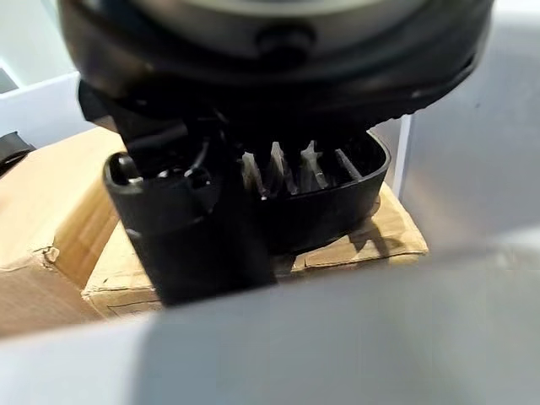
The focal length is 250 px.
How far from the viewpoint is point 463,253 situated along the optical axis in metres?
0.05

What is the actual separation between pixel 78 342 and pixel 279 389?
4.1 centimetres

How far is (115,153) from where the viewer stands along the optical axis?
6.2cm

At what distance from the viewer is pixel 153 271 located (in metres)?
0.07

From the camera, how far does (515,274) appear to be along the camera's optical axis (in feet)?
0.14

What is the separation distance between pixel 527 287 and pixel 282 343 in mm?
45

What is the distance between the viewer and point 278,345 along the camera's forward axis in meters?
0.05

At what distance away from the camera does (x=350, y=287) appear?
5.2cm

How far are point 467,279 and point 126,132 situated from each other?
0.07m

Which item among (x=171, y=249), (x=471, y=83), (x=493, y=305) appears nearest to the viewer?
(x=493, y=305)

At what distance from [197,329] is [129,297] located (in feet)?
0.33

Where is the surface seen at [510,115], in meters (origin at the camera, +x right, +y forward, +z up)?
(0.093, 0.095, 0.036)

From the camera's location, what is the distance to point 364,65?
1.96 inches

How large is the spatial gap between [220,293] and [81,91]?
0.06 meters

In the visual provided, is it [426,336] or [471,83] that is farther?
[471,83]

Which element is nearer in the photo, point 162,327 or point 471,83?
point 162,327

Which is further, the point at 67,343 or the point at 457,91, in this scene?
the point at 457,91

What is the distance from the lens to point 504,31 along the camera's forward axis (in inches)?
3.65

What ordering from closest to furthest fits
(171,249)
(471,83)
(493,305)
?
(493,305), (171,249), (471,83)

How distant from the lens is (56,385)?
45 millimetres

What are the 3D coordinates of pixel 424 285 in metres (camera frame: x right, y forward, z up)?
(0.027, 0.044, -0.013)

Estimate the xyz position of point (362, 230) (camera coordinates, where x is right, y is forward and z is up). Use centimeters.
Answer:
(4.6, 12.2, -1.0)

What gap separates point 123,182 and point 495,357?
0.248ft
